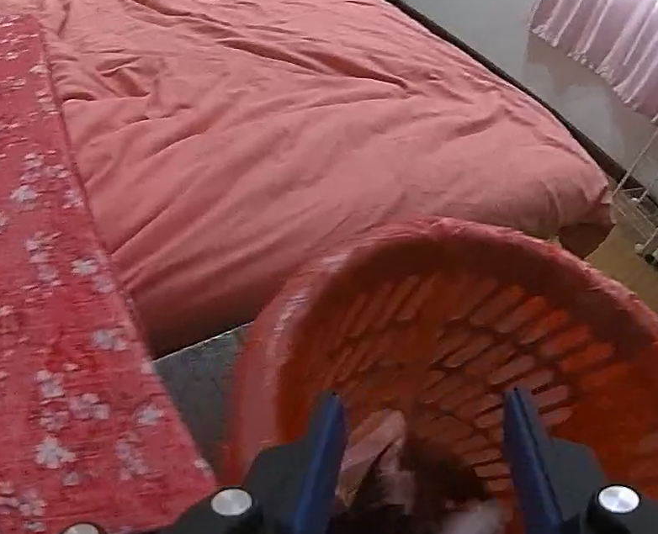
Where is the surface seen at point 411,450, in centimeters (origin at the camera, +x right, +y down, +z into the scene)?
(6.8, 15.8, 42.3)

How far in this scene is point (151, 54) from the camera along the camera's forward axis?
2.829ft

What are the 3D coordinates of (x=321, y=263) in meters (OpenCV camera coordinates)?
(-0.003, -0.002, 0.248)

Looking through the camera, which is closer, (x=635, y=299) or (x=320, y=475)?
(x=320, y=475)

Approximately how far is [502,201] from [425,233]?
0.62 metres

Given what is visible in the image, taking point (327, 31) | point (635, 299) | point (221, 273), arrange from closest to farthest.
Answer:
point (635, 299) < point (221, 273) < point (327, 31)

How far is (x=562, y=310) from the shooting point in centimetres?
31.6

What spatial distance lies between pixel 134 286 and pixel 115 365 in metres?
0.38

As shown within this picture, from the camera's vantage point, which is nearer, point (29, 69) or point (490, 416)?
point (29, 69)

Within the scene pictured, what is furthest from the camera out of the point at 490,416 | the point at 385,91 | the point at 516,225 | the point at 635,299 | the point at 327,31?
the point at 327,31

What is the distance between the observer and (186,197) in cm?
61.3

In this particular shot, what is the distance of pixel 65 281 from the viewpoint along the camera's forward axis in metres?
0.20

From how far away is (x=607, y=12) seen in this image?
1.92 m

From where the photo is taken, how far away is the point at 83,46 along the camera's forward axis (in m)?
0.83

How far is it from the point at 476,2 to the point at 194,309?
2.65 metres

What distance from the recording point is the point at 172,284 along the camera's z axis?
0.55 m

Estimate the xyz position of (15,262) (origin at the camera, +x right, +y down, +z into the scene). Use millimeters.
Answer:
(-136, -3, 193)

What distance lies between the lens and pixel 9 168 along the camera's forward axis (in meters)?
0.23

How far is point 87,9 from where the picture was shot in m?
0.96

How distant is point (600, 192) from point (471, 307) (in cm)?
91.9

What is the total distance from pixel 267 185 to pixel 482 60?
2.38 metres

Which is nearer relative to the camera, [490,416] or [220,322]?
[490,416]

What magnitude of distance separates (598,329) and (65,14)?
112.7 cm
